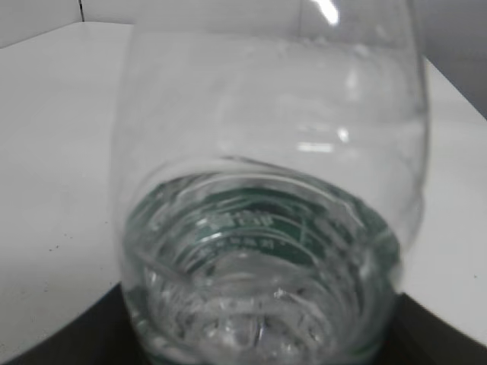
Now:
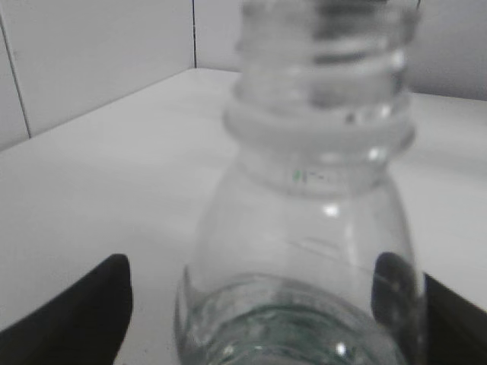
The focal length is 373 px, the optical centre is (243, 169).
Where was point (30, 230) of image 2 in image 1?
out of view
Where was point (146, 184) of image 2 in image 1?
[16, 136]
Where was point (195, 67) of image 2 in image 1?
[82, 21]
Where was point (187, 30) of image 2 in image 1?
out of view
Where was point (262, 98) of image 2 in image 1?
[158, 46]
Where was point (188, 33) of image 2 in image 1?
out of view
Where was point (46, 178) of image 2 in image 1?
out of view
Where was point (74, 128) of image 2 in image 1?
out of view
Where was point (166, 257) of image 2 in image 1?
[38, 208]
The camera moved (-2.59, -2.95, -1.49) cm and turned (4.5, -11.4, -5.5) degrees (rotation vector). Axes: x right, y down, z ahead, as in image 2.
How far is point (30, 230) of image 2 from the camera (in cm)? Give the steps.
Match in image 1: out of view, so can't triangulate
Depth ~ 28.7 cm
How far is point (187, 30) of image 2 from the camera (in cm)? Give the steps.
Match in image 1: out of view, so can't triangulate
Depth ~ 68.6 cm
